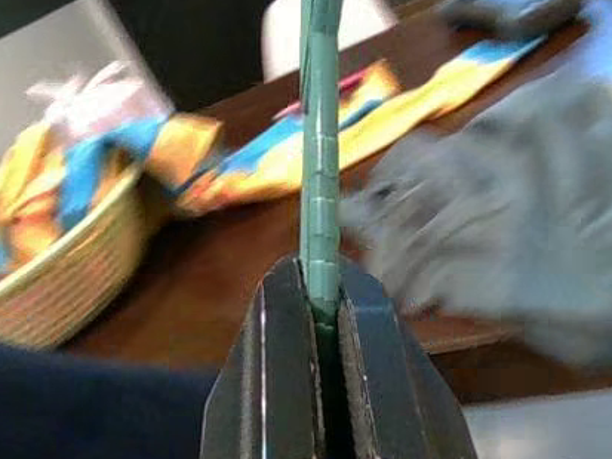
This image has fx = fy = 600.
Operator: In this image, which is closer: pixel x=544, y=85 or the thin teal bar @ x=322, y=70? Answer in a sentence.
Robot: The thin teal bar @ x=322, y=70 is the nearer one.
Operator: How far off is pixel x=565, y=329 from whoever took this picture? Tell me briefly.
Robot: Looks like 10 inches.
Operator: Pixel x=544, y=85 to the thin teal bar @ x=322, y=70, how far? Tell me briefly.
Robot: Looks like 13 inches.
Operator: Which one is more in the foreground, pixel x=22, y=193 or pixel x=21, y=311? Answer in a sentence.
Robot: Pixel x=21, y=311 is the nearer one.
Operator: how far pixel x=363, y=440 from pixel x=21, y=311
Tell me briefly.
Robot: 16 inches
